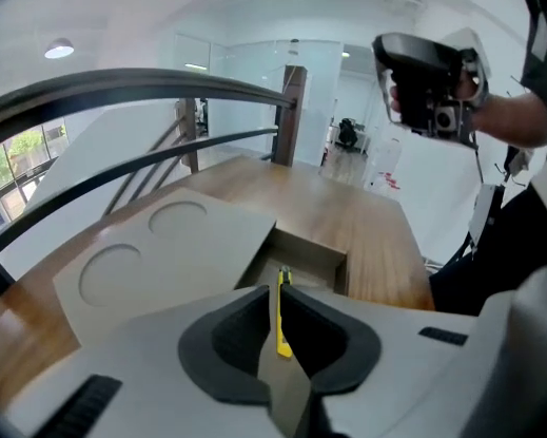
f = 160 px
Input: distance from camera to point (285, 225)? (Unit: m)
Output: 0.292 metres
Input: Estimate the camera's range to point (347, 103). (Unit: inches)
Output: 173.8 inches
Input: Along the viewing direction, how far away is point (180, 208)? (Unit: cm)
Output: 21.8 centimetres
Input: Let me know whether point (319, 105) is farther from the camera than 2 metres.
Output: yes
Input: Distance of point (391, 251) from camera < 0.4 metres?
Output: yes
